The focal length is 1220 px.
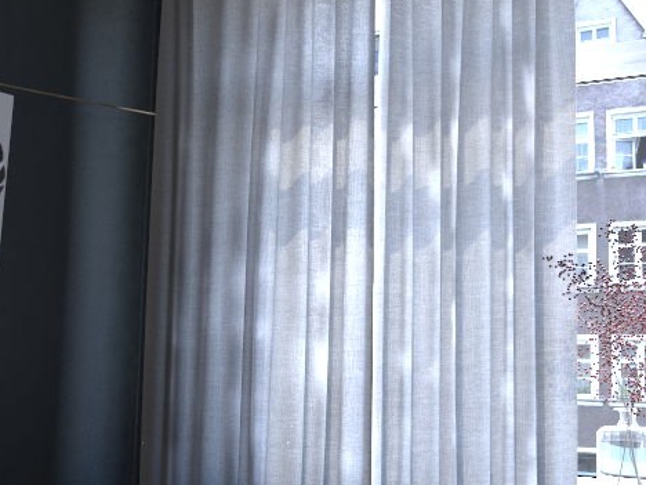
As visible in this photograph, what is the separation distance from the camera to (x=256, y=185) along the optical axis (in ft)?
13.6

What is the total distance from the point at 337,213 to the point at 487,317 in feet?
2.03

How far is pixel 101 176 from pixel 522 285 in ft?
5.64

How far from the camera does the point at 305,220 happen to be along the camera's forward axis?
408cm

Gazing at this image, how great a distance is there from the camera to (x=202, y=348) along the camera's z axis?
13.9ft

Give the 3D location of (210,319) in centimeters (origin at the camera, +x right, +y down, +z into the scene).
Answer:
(-39, 27, 425)

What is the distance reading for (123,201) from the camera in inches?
180

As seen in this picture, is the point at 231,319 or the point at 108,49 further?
the point at 108,49

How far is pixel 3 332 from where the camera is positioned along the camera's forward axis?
13.4 ft

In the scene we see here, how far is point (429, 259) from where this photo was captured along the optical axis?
3.73 metres

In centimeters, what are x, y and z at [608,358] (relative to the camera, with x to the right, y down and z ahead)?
(88, 36, 381)

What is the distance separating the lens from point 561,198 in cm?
352

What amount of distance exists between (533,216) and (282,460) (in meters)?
1.15

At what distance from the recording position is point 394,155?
3.80 meters

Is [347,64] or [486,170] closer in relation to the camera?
[486,170]

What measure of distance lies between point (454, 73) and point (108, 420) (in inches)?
71.1

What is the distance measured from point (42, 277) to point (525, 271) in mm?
1695

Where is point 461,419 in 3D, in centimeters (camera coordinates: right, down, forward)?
(40, 51, 359)

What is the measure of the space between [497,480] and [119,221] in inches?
70.4

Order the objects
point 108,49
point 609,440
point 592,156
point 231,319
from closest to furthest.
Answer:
point 609,440 → point 592,156 → point 231,319 → point 108,49

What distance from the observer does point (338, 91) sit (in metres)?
3.97

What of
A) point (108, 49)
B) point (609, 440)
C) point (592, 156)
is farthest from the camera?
point (108, 49)

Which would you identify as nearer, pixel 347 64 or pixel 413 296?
pixel 413 296
